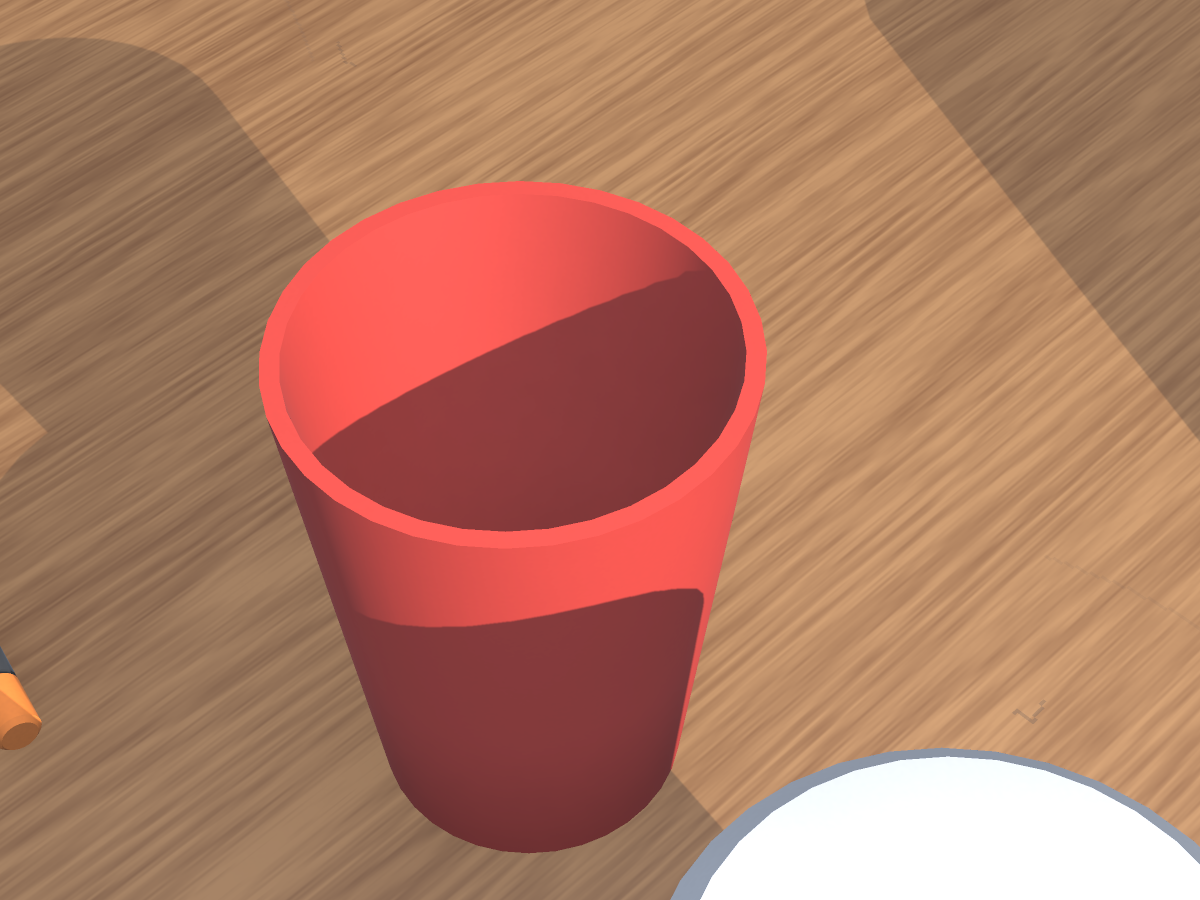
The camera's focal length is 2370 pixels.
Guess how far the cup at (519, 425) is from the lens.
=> Estimated at 0.402 m.
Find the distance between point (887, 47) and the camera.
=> 0.543 m or so.
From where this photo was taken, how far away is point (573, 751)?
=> About 0.374 m from the camera.
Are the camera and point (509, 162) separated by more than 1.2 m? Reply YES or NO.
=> NO
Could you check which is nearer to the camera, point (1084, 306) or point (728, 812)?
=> I'd say point (728, 812).
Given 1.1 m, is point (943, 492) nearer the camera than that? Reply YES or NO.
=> YES
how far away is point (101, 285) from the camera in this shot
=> It's 0.494 m away.
